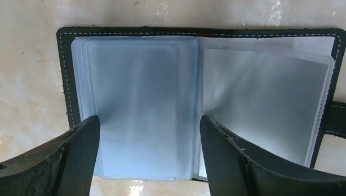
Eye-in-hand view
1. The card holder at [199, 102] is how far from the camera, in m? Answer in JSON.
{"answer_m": 0.145}
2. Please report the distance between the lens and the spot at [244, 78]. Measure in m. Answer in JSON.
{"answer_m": 0.137}
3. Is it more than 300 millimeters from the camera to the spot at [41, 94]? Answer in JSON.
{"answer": false}
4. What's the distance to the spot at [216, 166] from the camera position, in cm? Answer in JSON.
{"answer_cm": 11.4}
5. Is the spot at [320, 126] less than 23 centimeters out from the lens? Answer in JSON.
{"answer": true}
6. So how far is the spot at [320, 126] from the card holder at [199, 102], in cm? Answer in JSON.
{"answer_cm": 7.2}
